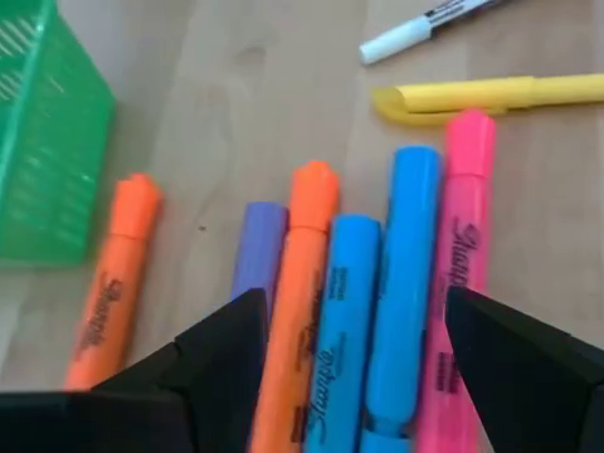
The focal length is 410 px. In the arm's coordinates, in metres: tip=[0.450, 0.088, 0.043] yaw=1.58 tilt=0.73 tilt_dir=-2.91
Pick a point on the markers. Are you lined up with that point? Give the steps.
Markers: at (402, 315)
Going straight down, the gripper lands at: (362, 316)
Gap right in the image ≈ 0.013 m
Gap up in the image ≈ 0.000 m
Image right, in the arm's axes = (cos(yaw), sin(yaw)) = (cos(1.58), sin(1.58)) = (-0.009, 1.000)
Image up, in the arm's axes = (-sin(yaw), cos(yaw)) = (-1.000, -0.009)
Move = gap right × image right + gap up × image up = 0.013 × (-0.009, 1.000) + 0.000 × (-1.000, -0.009) = (0.000, 0.013) m
Goal = tip + move = (0.450, 0.088) + (0.000, 0.013) = (0.450, 0.101) m
Length of the move = √(0.000² + 0.013²) = 0.013 m
Lined up (within 0.02 m)? 0.013 < 0.02, so yes
